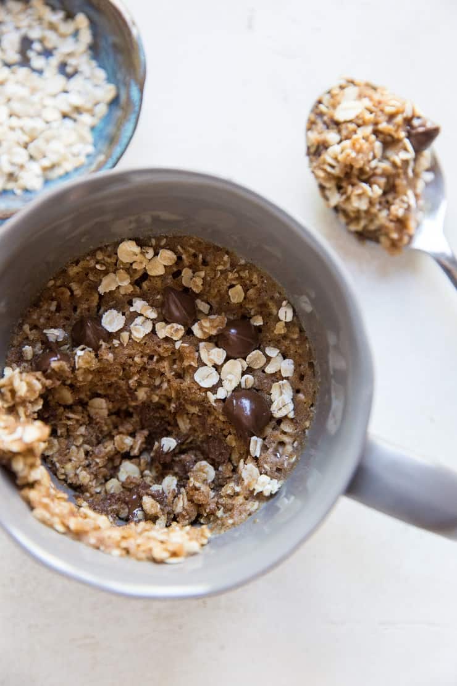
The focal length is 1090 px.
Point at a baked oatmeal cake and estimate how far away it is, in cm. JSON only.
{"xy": [370, 160], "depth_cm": 29.8}
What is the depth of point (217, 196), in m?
0.26
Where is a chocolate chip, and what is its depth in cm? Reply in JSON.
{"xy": [247, 412], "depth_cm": 28.5}
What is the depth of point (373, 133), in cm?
30.0
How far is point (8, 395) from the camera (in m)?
0.27
